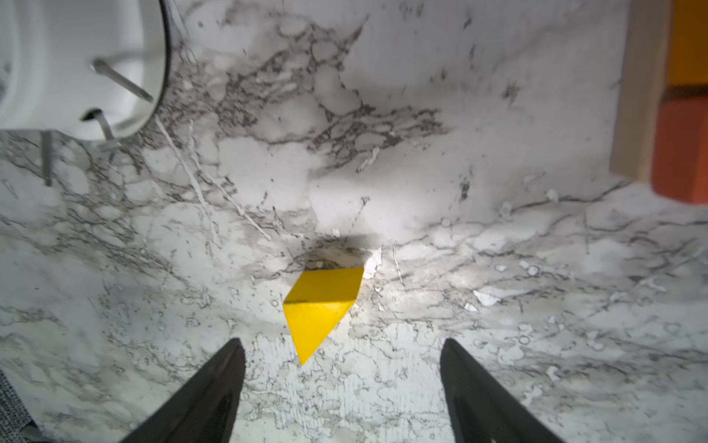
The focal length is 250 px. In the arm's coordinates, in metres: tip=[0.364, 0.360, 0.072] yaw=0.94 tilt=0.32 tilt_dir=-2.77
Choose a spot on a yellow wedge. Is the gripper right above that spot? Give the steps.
Yellow wedge: at (322, 304)
Going straight down, the gripper lands at: (360, 296)
Gap right in the picture ≈ -0.018 m
Gap up in the picture ≈ -0.002 m
Picture right, in the arm's axes = (cos(yaw), sin(yaw)) = (cos(0.94), sin(0.94)) = (0.590, 0.808)
Picture up, in the arm's axes = (-sin(yaw), cos(yaw)) = (-0.808, 0.590)
Move = gap right × picture right + gap up × picture up = -0.018 × (0.590, 0.808) + (-0.002) × (-0.808, 0.590) = (-0.009, -0.016) m
New position = tip + move = (0.364, 0.360) + (-0.009, -0.016) = (0.355, 0.344) m
Distance to move = √((-0.009)² + (-0.016)²) = 0.018 m
Lined up (within 0.02 m)? 0.018 < 0.02, so yes
